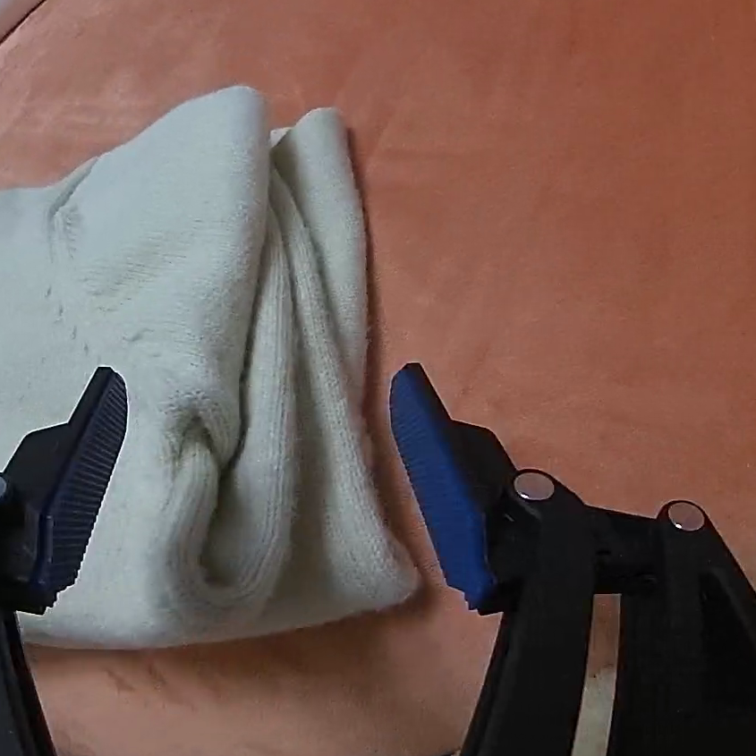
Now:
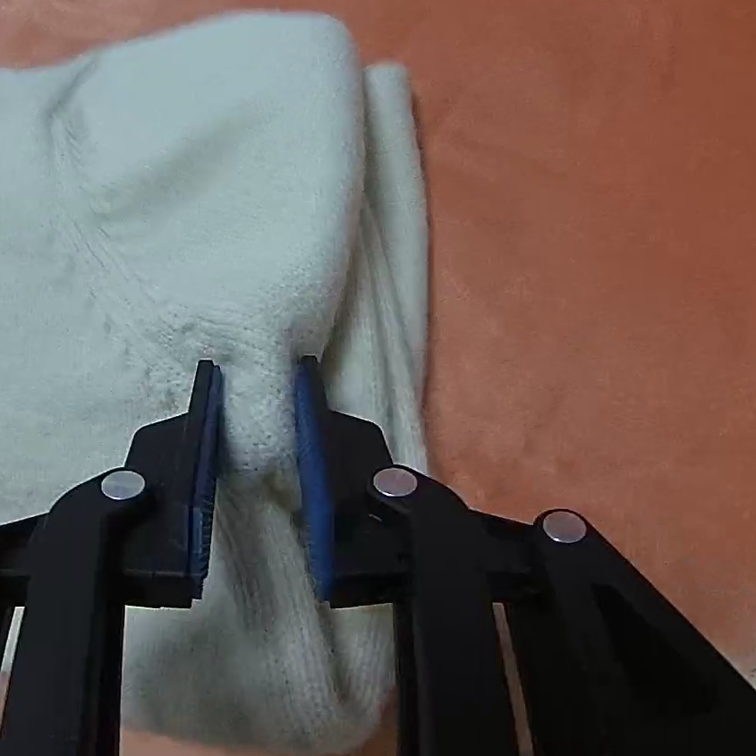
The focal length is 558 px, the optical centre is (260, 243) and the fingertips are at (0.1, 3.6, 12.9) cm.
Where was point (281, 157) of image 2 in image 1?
[200, 212]
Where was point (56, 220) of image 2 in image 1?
[56, 297]
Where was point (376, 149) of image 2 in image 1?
[303, 185]
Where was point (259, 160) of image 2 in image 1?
[188, 219]
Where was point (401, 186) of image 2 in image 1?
[334, 201]
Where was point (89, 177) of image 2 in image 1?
[79, 258]
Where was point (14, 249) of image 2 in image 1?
[30, 328]
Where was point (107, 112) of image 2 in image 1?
[95, 203]
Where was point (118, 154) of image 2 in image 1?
[99, 235]
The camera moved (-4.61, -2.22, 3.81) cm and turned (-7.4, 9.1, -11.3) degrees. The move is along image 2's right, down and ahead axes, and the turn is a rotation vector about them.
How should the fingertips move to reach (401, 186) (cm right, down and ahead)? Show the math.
Same point in image 1: (334, 201)
Lens distortion: small
Without the rotation = (334, 201) rotated by (7.4, -9.1, 11.3) degrees = (260, 135)
Shift in x = 260 − 401 = -141 px
Pixels from centre = 260 − 260 = 0 px
Depth = (focal length × move right − pixels from centre × move ahead) ÷ shift = (558 × (-4.61) − 0 × 3.81) ÷ (-141) = (-2572.38 − 0) ÷ (-141) = -2572.38 ÷ (-141) = 18.2 cm
Right of the camera = (x − centre x) × depth ÷ focal length = (401 − 260) × 18.2 ÷ 558 = 4.6 cm
Down from the camera = (y − centre y) × depth ÷ focal length = (186 − 243) × 18.2 ÷ 558 = -1.9 cm
From the fingertips = (right, down, depth) − fingertips = (4.6, -1.9, 18.2) − (0.1, 3.6, 12.9) = (4.5, -5.5, 5.3) cm
If I closed now, would that point be between the fingertips? no
